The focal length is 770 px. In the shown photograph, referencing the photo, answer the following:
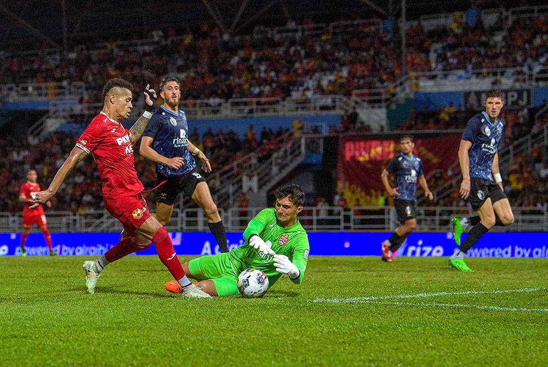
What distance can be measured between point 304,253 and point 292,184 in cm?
71

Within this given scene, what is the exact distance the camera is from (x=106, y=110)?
8.31 meters

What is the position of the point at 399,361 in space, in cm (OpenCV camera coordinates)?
(78, 111, 479)

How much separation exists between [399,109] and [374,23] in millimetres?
7114

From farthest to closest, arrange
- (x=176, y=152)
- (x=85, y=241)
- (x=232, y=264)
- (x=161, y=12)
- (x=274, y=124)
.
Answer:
1. (x=161, y=12)
2. (x=274, y=124)
3. (x=85, y=241)
4. (x=176, y=152)
5. (x=232, y=264)

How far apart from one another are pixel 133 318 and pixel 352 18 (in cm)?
3413

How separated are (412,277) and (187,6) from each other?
32788 millimetres

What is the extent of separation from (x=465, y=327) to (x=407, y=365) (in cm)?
156

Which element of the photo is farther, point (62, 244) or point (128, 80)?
point (128, 80)

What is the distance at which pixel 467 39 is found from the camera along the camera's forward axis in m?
34.0

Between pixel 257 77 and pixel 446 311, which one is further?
pixel 257 77

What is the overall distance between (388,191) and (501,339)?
10.1 metres

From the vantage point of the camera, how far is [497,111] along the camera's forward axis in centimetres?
1209

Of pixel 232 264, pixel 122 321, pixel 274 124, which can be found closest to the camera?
pixel 122 321

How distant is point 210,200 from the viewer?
11.5 metres

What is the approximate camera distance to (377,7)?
3522 cm

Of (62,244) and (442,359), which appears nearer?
(442,359)

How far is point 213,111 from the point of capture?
35125 millimetres

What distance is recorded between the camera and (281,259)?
7148 mm

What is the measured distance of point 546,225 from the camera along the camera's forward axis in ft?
77.3

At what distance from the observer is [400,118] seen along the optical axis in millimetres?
31797

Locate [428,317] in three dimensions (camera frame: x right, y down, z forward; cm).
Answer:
(133, 115, 659)

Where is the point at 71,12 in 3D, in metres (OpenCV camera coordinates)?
(-11.18, -9.45, 42.41)
